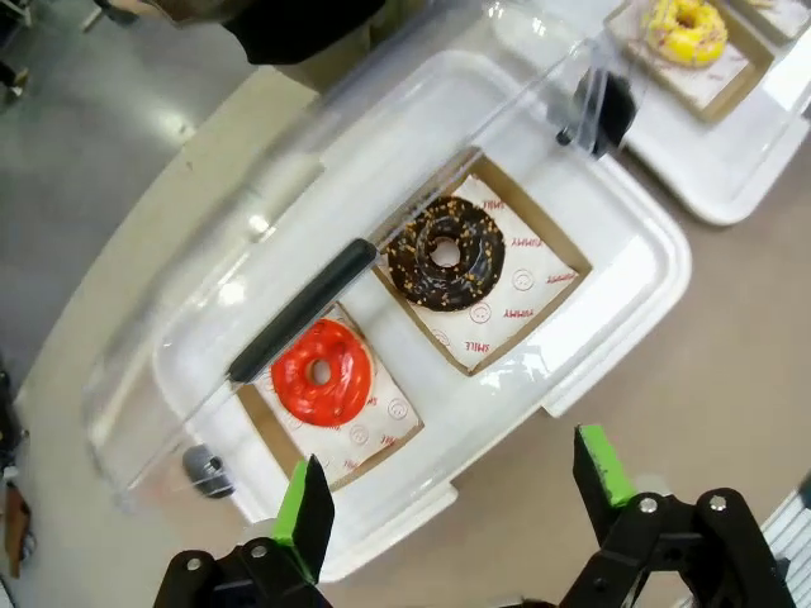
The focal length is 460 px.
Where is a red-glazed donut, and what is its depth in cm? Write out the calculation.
Position in the image: (331, 404)
Edge pixels: (294, 345), (359, 411)
Size in pixels = √((359 - 294)² + (411 - 345)²) = 93 px
True size ≈ 7.4 cm
Depth = focal length × true size / size in pixels = 460 × 7.4 / 93 = 36.6 cm
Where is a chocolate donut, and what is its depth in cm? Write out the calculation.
Position in the image: (432, 285)
Edge pixels: (408, 298), (489, 217)
Size in pixels = √((489 - 408)² + (298 - 217)²) = 115 px
True size ≈ 9.4 cm
Depth = focal length × true size / size in pixels = 460 × 9.4 / 115 = 37.6 cm
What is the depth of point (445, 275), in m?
0.36
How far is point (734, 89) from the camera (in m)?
0.37
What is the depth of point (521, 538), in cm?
36.4
